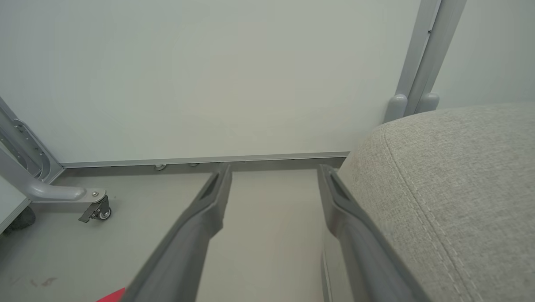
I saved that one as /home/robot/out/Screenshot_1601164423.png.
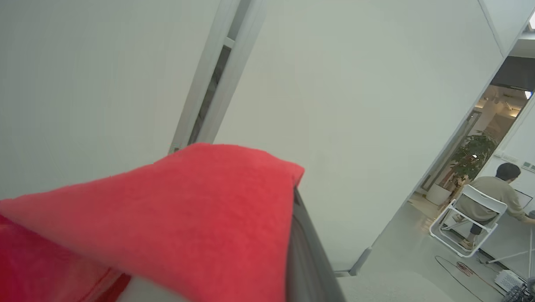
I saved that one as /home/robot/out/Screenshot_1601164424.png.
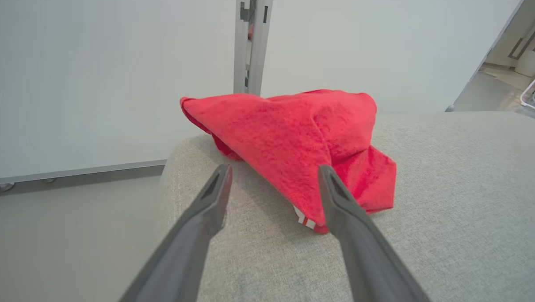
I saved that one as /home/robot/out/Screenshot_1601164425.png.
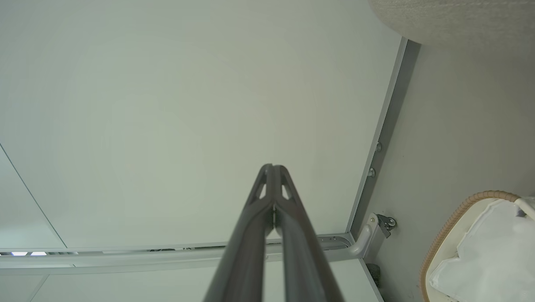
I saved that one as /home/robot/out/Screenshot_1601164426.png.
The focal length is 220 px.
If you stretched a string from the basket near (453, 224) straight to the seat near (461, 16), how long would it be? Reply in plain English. 0.341 meters or so.
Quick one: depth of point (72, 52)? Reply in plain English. Estimated at 0.507 meters.
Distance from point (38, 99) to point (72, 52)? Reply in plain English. 0.175 meters or so.
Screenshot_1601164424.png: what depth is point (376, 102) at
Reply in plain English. Roughly 0.667 meters from the viewpoint.
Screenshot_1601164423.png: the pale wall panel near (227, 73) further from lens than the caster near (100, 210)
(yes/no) no
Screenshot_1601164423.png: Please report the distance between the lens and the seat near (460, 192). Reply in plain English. It's 0.147 meters away.
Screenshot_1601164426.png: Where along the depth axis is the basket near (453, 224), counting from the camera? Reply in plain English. 0.362 meters or so.
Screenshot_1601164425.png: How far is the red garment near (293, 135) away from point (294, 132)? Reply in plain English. ~0.003 meters
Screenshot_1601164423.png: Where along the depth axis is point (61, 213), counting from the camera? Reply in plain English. 0.589 meters or so.
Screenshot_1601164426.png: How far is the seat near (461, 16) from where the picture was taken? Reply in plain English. That's 0.174 meters.
